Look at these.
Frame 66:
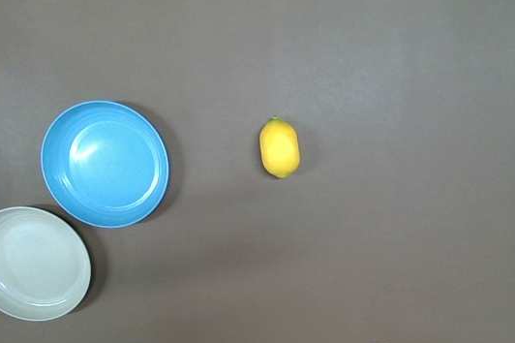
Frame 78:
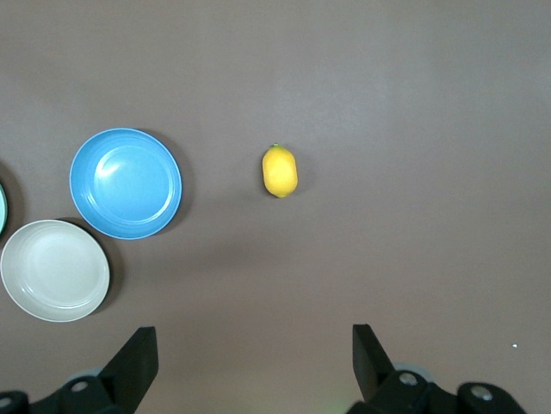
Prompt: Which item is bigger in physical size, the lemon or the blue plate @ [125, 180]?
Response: blue plate

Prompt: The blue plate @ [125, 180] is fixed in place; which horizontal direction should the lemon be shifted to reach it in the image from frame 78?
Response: left

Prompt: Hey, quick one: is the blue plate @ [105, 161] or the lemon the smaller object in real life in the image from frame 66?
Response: lemon

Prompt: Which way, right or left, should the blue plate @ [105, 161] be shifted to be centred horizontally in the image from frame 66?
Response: right

